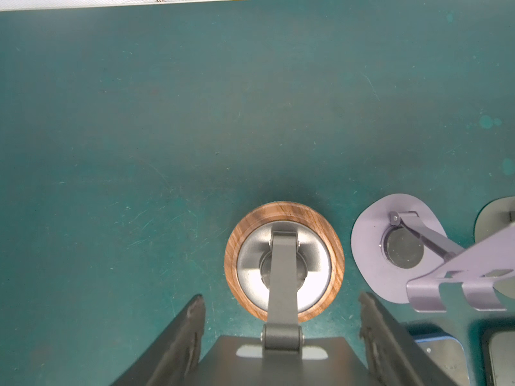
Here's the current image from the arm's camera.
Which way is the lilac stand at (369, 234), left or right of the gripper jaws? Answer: Hmm, right.
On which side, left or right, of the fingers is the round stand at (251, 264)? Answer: Pretty sure it's left.
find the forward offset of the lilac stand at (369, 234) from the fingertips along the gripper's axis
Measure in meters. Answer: 0.092 meters or so.
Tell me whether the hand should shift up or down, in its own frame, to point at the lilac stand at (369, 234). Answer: You'd move down.
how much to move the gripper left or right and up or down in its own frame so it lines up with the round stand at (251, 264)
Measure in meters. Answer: Go 0.020 meters to the left and 0.035 meters down.
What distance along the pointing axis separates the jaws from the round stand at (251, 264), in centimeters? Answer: Still 6.2 centimeters.
